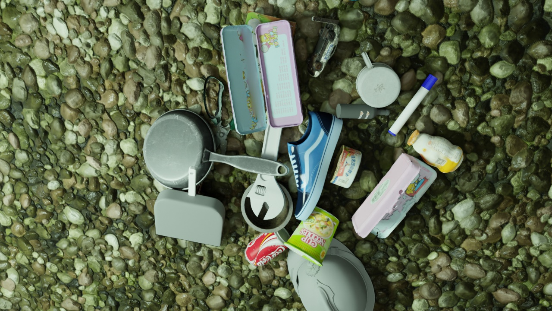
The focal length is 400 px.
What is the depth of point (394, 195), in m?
0.82
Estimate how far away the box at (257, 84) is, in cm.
79.5
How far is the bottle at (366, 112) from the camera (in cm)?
82.9
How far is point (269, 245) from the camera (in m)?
0.91
